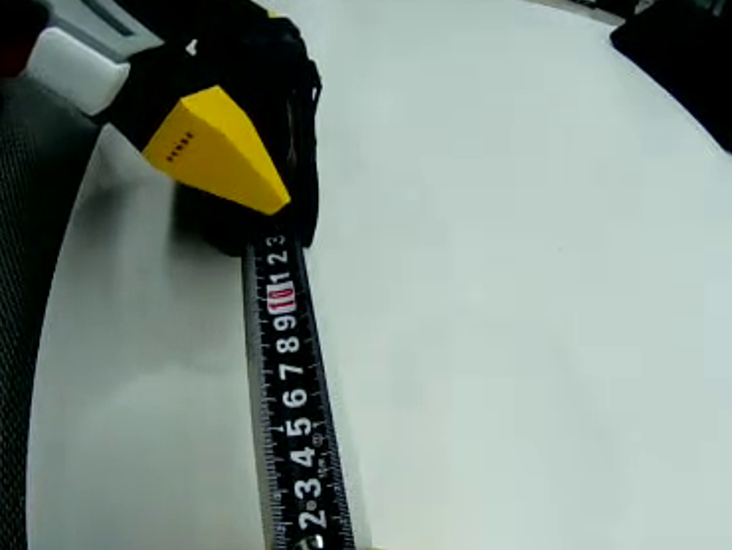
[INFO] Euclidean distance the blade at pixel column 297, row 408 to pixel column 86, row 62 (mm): 133
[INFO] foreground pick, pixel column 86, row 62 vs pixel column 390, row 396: pixel column 86, row 62
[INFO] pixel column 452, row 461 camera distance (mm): 134
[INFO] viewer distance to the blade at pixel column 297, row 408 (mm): 129
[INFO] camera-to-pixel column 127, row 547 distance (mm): 104
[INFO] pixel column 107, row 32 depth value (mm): 102
